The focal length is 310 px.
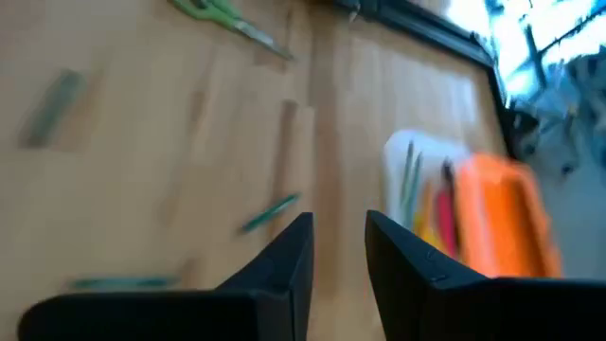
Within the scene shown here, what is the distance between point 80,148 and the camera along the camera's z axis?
0.891 ft

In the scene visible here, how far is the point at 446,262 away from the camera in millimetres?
66

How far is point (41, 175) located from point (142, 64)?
0.478 feet

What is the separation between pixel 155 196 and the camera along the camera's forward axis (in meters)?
0.281

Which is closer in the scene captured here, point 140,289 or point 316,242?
point 140,289

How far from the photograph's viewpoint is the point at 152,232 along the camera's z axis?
26.9 centimetres

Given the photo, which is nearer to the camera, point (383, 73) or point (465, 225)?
point (465, 225)

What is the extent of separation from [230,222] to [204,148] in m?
0.082

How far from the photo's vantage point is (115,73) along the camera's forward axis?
310 millimetres

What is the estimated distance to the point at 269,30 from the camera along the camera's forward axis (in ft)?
1.368

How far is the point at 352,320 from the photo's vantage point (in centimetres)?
30.9

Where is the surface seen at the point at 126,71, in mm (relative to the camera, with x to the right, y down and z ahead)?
(-190, -106, 316)

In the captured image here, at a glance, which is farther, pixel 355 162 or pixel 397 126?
pixel 397 126

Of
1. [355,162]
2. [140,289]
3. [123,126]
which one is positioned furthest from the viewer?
[355,162]

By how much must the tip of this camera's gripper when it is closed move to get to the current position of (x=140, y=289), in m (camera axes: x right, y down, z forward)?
(-0.148, 0.076, 0.139)

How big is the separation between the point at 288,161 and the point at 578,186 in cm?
258.2

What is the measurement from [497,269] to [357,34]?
401mm

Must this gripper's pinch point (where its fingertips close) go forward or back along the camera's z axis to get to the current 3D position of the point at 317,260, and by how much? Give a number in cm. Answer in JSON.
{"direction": "forward", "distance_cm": 21.0}

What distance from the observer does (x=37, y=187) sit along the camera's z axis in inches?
9.78

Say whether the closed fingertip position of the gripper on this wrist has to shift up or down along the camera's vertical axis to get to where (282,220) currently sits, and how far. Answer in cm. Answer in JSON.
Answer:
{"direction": "down", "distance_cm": 3.0}

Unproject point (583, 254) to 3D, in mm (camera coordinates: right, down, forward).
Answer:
(1645, 485, 1822)

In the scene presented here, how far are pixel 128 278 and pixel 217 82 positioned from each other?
0.725 ft

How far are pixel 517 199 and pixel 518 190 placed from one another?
1.4 cm

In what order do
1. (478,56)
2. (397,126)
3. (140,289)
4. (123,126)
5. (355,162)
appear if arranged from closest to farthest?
(140,289), (123,126), (355,162), (397,126), (478,56)

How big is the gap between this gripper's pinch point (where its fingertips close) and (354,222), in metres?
0.252

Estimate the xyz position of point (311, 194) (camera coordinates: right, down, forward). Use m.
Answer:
(0.002, 0.024, 0.346)

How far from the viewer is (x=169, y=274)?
0.262 meters
